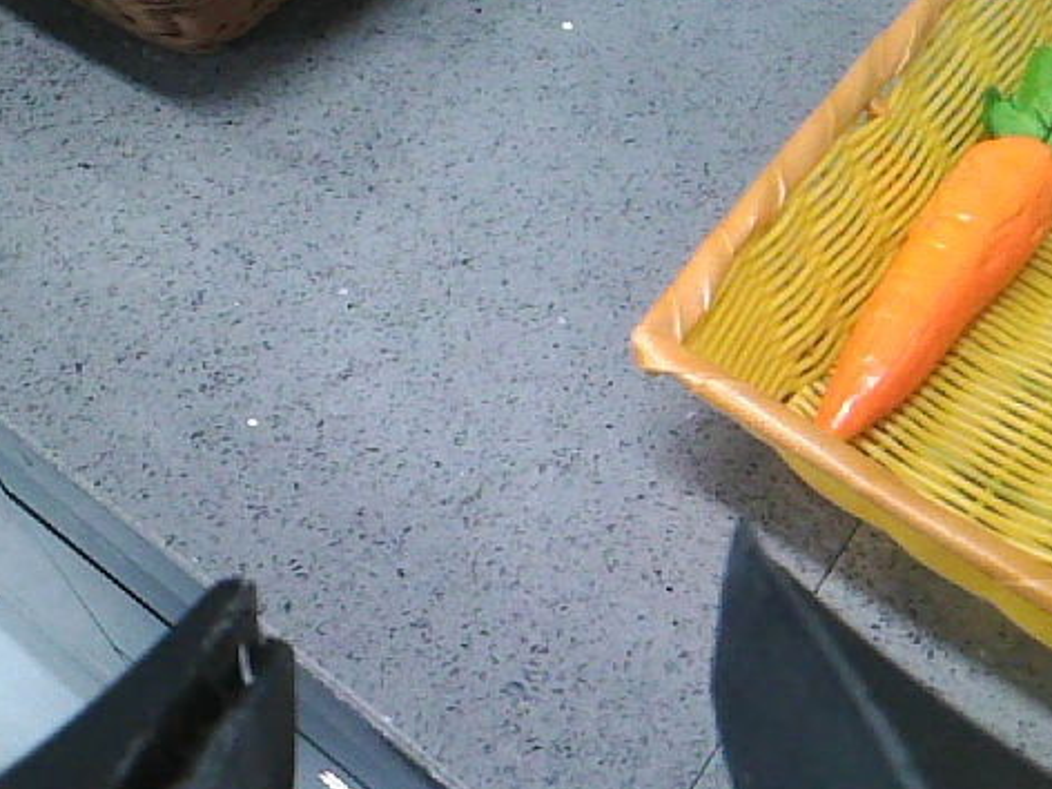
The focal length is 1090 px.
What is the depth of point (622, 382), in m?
0.374
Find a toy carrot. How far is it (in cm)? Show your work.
Pixel: (988, 215)
Opposite edges: (936, 190), (1029, 255)
Apparent span = sqrt((1029 - 936)^2 + (255 - 190)^2) = 113 px
True span: about 3.6 cm
Distance = focal length * true span / apparent span = 1090 * 3.6 / 113 = 34.7 cm
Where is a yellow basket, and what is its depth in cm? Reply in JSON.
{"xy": [1033, 475], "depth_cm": 34.3}
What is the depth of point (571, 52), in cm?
48.3
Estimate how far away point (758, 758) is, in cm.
10.1
